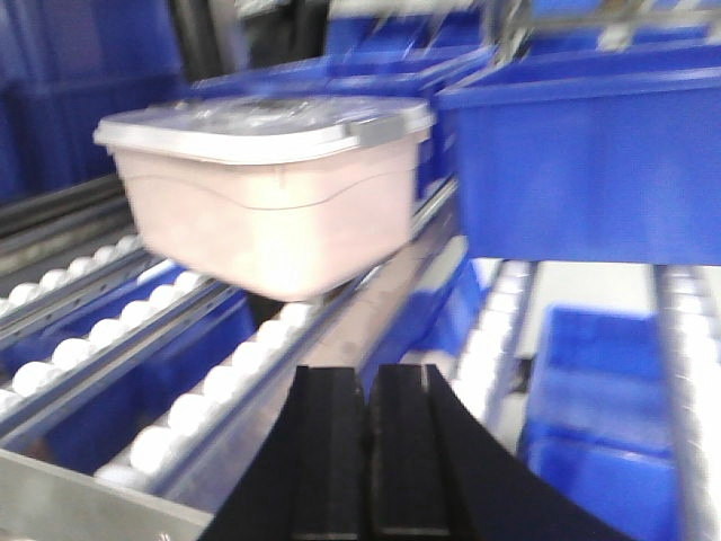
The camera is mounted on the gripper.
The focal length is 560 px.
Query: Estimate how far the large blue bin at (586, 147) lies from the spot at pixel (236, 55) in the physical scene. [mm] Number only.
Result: 745
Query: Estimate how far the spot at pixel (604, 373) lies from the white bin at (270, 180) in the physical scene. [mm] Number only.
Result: 1031
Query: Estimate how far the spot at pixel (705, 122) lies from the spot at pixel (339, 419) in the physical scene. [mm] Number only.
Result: 461
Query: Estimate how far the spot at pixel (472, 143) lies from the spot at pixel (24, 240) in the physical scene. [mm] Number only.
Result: 524
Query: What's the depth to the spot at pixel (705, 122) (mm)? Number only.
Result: 441
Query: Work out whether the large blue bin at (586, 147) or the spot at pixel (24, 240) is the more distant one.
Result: spot at pixel (24, 240)
